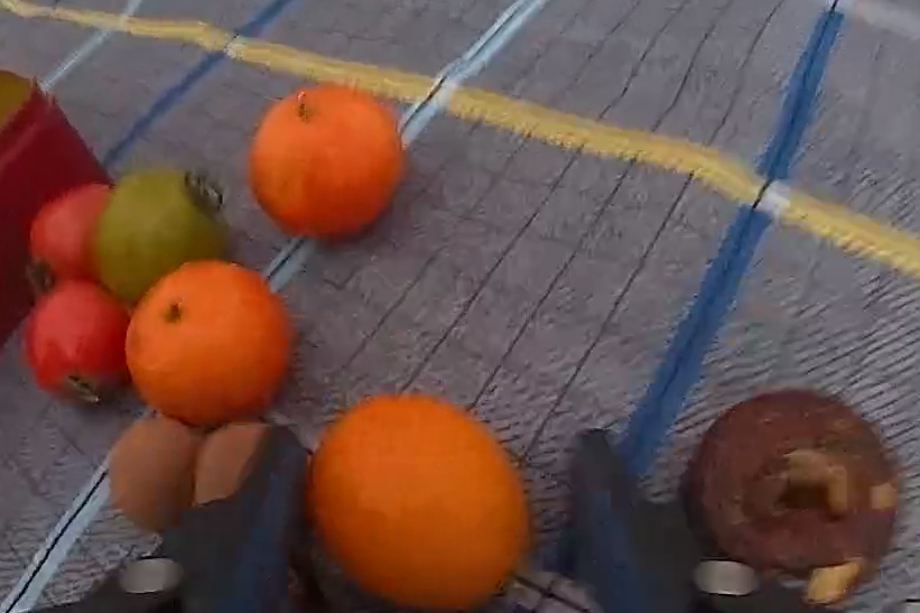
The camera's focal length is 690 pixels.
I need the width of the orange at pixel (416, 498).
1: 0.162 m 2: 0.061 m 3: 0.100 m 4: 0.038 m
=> 4
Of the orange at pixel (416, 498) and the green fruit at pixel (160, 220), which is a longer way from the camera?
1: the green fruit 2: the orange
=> 1
